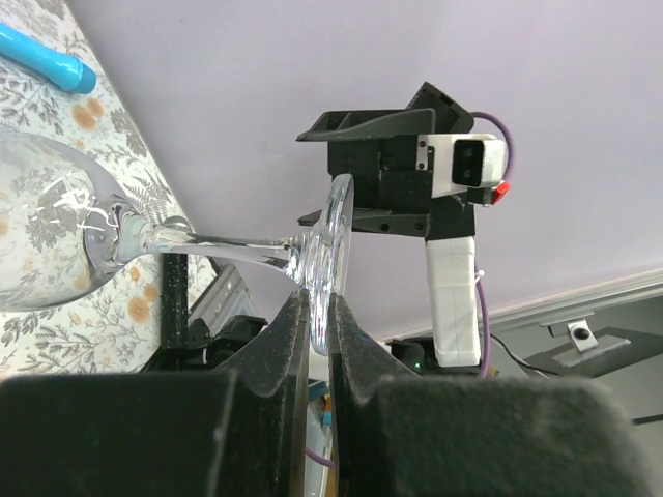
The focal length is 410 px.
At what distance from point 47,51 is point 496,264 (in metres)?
0.81

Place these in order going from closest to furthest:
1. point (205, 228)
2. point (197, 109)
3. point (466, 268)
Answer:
point (466, 268)
point (197, 109)
point (205, 228)

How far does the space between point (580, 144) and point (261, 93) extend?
21.75 inches

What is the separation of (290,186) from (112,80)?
14.82 inches

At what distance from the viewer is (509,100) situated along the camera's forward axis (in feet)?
2.14

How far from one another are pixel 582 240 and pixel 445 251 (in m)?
0.44

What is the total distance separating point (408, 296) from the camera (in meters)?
0.87

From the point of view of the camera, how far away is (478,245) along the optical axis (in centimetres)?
78.1

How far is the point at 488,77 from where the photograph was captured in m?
0.64

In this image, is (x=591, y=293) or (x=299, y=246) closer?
(x=299, y=246)

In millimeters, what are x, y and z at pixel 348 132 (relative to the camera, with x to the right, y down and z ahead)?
(21, -99, 334)

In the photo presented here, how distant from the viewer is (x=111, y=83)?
0.74m

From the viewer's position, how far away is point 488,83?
2.114 feet

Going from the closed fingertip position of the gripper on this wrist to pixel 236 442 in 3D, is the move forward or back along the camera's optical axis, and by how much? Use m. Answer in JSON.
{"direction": "back", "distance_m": 0.103}

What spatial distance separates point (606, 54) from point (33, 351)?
85.8cm

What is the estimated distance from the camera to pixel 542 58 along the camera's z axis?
61.6 centimetres

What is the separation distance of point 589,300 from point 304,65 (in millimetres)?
694

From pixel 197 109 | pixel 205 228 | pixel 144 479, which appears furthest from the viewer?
pixel 205 228

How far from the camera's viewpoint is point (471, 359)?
1.693ft

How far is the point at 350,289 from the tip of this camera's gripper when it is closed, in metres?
0.74

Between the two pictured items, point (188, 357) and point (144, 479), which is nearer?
point (144, 479)

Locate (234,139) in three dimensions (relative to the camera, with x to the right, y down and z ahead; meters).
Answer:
(-0.169, -0.215, 0.771)

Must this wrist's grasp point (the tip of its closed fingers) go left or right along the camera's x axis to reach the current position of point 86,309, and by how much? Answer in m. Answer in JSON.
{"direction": "left", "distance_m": 0.302}

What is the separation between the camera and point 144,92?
743 mm

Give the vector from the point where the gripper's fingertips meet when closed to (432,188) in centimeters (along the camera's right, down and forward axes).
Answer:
(10.4, -7.7, 23.1)

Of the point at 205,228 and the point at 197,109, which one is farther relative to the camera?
the point at 205,228

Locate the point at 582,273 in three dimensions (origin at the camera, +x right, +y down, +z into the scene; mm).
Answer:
(507, 42, 787)
